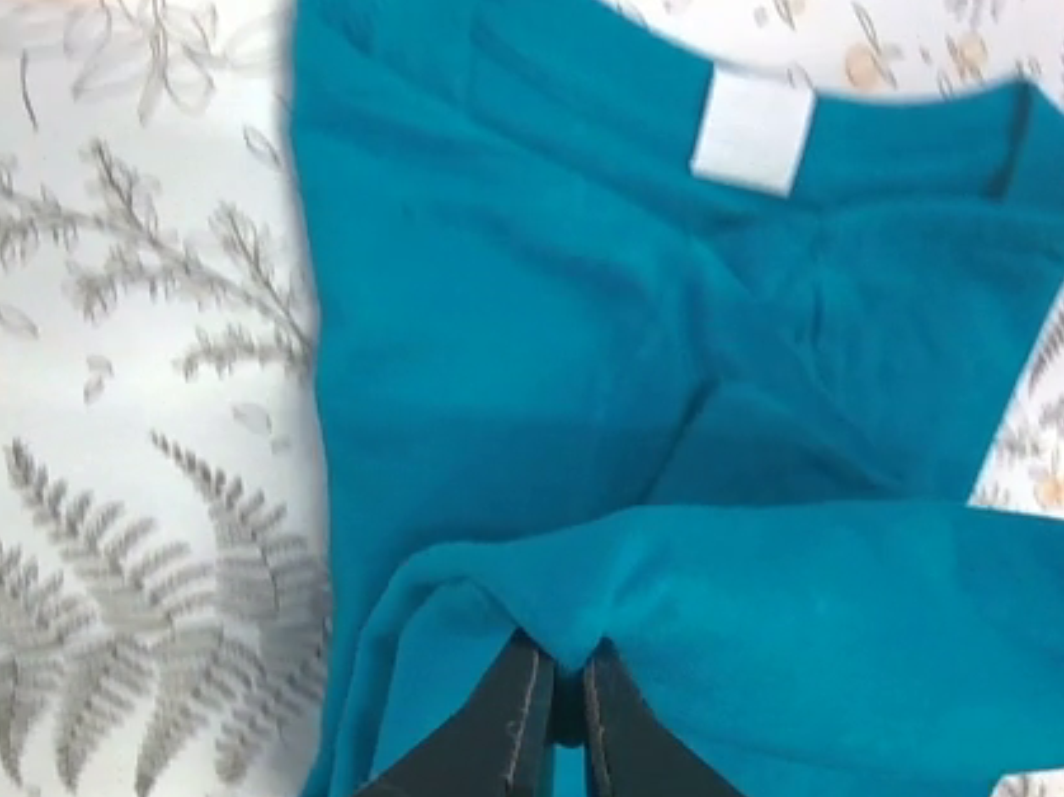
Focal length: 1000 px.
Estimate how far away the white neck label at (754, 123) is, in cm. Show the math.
True size ≈ 2.6 cm
Opposite edges: (739, 186), (766, 78)
Size in the image = √((766 - 739)² + (186 - 78)²) = 111 px
Depth = focal length · true size / size in the image = 1000 · 2.6 / 111 = 23.4 cm
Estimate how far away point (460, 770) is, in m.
0.091
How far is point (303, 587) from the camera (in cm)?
25.2
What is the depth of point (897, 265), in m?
0.269
